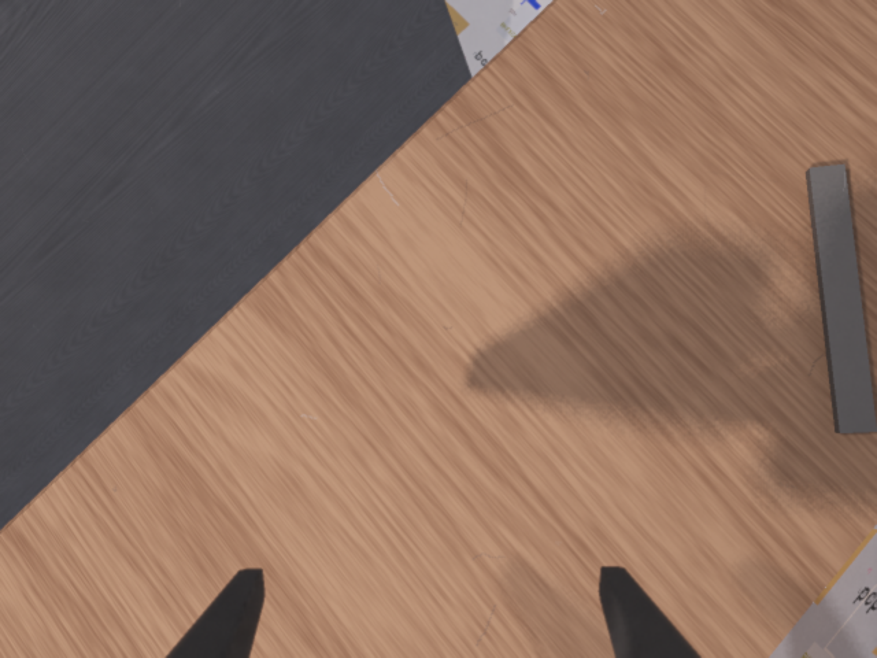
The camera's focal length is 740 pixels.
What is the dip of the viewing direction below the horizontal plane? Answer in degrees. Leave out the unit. 77
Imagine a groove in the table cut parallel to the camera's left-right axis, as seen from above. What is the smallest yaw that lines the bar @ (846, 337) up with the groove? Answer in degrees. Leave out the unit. 87
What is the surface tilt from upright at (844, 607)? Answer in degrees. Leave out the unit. 0
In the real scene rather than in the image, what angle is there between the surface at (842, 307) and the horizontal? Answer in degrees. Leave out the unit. 0
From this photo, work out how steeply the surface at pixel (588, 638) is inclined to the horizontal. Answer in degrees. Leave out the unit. 0
